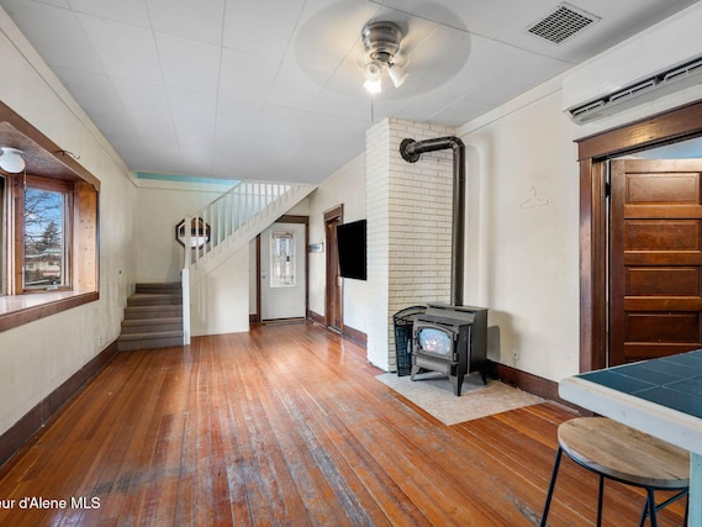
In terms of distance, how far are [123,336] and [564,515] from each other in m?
5.72

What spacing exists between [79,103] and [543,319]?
193 inches

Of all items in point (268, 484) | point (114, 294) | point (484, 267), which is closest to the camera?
point (268, 484)

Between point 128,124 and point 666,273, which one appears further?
point 128,124

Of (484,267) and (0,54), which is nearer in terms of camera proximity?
(0,54)

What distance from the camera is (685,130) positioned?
2.17 m

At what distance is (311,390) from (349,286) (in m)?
2.72

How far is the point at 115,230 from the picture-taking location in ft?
16.9

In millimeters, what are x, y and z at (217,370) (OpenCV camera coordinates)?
(-1571, 1275, 4251)

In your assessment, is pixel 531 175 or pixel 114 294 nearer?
pixel 531 175

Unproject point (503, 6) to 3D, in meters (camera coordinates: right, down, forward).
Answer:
(0.94, -1.58, 2.11)

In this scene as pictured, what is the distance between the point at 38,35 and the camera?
8.26 feet

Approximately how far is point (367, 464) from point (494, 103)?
343 cm

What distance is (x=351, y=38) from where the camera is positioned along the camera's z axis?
2.46m

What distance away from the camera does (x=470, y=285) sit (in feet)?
13.2

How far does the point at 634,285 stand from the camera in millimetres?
2788

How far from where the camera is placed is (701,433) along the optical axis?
2.08ft

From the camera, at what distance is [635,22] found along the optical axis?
7.32ft

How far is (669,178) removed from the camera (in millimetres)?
2787

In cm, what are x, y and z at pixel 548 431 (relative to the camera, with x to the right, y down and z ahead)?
(149, 126, 257)

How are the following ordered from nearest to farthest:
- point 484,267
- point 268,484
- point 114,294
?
point 268,484 < point 484,267 < point 114,294

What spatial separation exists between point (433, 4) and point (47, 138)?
123 inches

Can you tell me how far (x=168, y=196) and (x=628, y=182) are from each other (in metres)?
7.26
